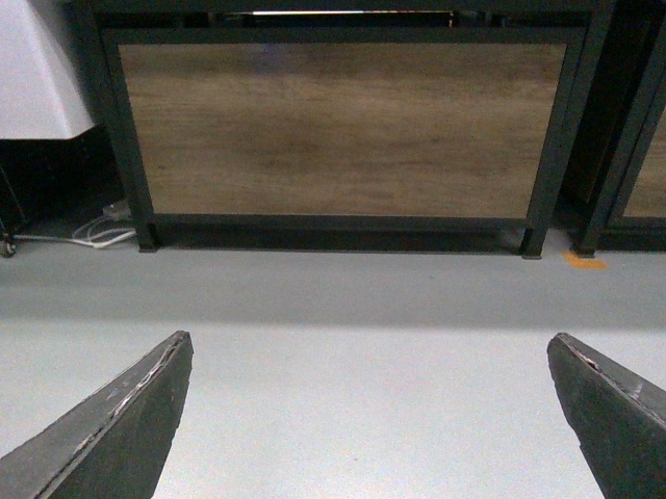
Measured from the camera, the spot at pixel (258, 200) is 1.050 m away.
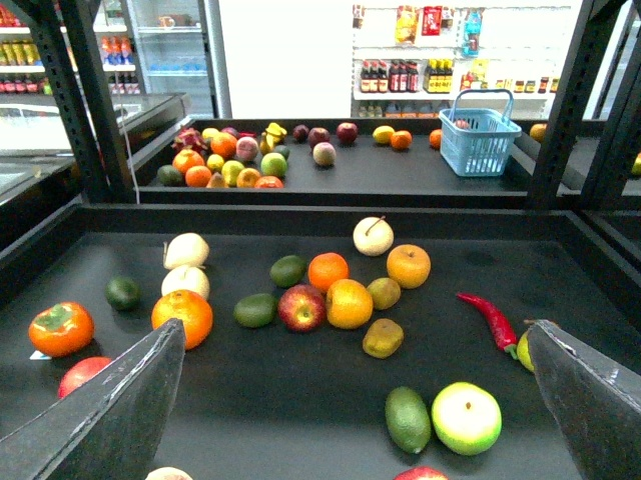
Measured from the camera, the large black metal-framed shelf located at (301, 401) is 0.576 m away.
